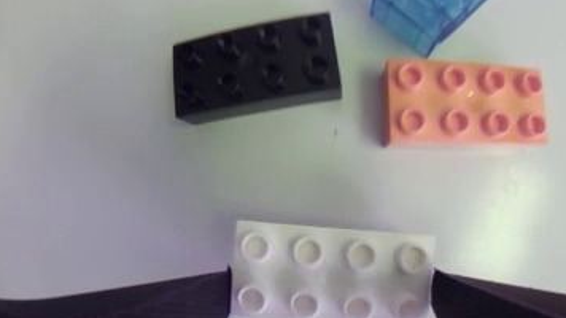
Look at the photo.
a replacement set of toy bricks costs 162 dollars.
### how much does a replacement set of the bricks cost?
a replacement set costs 162 dollars.

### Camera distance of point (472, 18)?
13.5 centimeters

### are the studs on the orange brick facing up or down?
facing up

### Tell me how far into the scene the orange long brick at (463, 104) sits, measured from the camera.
11.5 centimeters

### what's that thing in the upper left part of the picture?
it's a black toy building brick with studs on top.

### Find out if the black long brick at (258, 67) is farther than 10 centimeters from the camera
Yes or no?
yes

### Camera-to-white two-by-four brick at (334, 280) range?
10.7 centimeters

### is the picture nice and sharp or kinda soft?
it's a bit soft and grainy, but you can still make everything out.

